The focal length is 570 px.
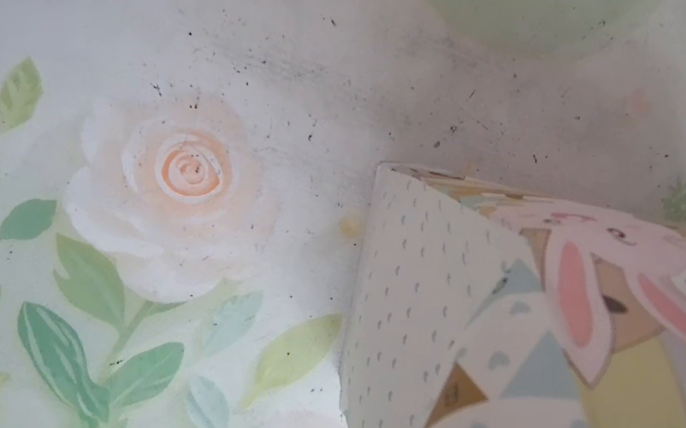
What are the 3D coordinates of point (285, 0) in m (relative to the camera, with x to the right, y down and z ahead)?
(-0.026, -0.097, 0.291)

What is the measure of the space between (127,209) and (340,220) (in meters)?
0.10

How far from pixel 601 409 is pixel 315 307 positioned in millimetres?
233

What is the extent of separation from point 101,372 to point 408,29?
0.22 metres

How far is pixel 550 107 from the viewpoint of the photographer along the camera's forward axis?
308 mm

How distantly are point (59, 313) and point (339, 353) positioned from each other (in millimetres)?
134

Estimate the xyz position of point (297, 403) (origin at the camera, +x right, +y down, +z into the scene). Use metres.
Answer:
(-0.022, 0.095, 0.311)

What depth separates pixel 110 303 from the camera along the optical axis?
297 mm

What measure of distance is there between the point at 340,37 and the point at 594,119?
14.8 cm

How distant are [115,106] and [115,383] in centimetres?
12.5

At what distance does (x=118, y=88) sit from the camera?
28.8cm

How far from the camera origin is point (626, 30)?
0.31 meters

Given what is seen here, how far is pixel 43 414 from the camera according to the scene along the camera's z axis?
11.82 inches

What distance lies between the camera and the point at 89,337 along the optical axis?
0.30m

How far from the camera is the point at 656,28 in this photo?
310 millimetres

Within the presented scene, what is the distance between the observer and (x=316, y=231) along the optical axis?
30.3cm

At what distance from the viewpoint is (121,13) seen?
0.28 m

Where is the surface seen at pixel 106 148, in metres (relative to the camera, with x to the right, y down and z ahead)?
(-0.107, -0.028, 0.291)

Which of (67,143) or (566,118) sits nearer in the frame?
(67,143)
